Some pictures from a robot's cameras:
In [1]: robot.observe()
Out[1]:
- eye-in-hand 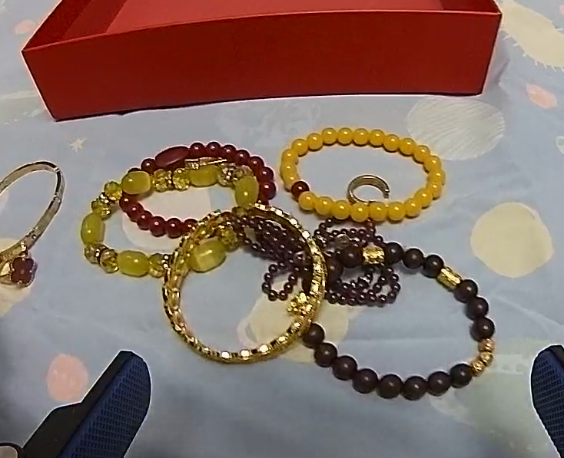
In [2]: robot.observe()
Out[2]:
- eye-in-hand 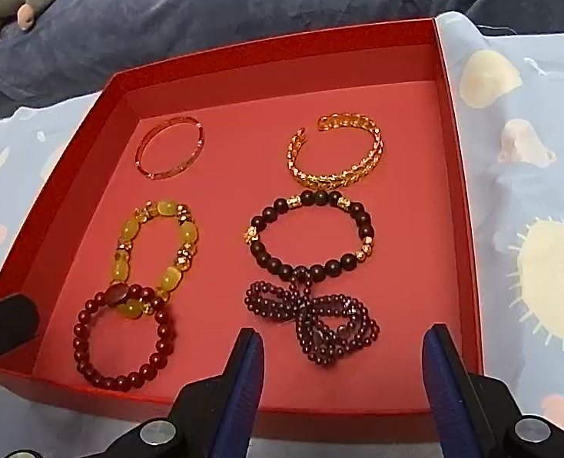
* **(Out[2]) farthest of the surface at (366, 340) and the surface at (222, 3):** surface at (222, 3)
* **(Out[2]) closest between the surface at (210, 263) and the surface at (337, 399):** surface at (337, 399)
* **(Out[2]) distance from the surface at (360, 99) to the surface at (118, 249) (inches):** 7.3
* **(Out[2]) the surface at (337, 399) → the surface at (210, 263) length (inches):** 4.2
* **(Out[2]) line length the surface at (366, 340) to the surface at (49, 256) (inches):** 7.8
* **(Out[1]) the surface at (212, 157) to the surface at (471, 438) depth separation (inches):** 3.2
